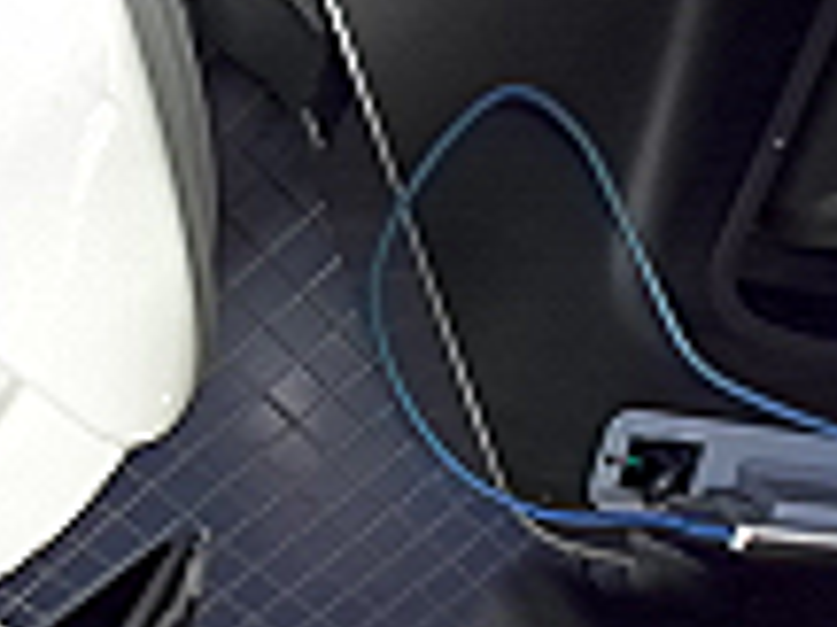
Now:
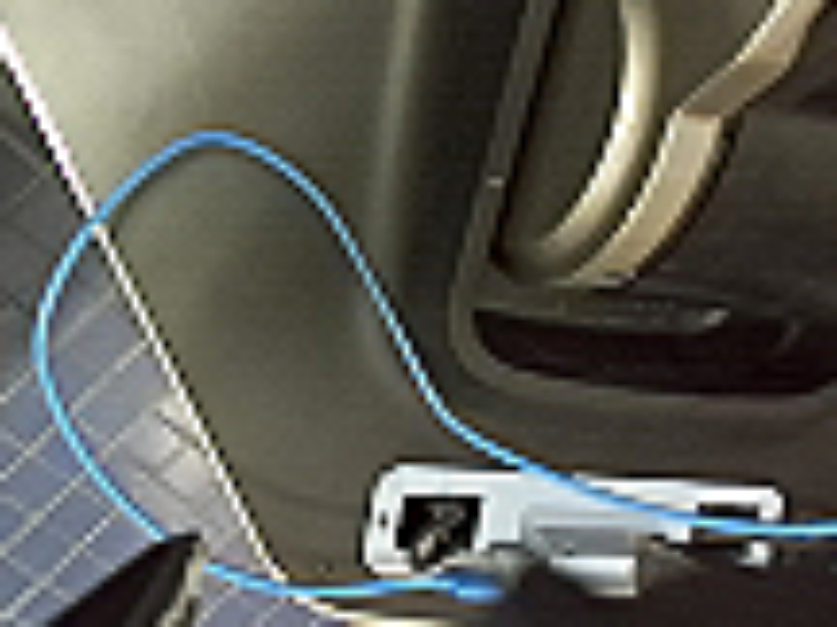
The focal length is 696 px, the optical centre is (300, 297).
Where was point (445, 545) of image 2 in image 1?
[673, 486]
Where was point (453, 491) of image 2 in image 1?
[675, 437]
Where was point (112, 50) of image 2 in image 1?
[424, 4]
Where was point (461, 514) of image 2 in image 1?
[685, 459]
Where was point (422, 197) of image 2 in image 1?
[691, 154]
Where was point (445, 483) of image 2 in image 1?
[669, 430]
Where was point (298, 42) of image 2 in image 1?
[593, 1]
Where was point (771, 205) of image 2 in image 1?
out of view
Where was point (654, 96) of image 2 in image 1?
out of view
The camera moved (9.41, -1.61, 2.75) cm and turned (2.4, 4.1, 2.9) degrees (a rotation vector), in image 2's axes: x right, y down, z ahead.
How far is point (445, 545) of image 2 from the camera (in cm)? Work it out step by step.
Match in image 1: (673, 486)
Lens distortion: small
Corrected for the turn = (673, 486) rotated by (-2.4, -4.1, -2.9) degrees = (624, 493)
Parallax in x = 624 - 445 = 179 px
Pixels from centre = 624 - 300 = 324 px
Depth = (focal length · move right - pixels from centre · move ahead) / parallax = (696 · 9.41 - 324 · 2.75) / 179 = (6549.36 - 891) / 179 = 5658.36 / 179 = 31.6 cm
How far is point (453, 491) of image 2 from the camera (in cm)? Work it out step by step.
Match in image 1: (675, 437)
Lens distortion: small
Corrected for the turn = (675, 437) rotated by (-2.4, -4.1, -2.9) degrees = (623, 445)
Parallax in x = 623 - 453 = 170 px
Pixels from centre = 623 - 300 = 323 px
Depth = (focal length · move right - pixels from centre · move ahead) / parallax = (696 · 9.41 - 323 · 2.75) / 170 = (6549.36 - 888.25) / 170 = 5661.11 / 170 = 33.3 cm
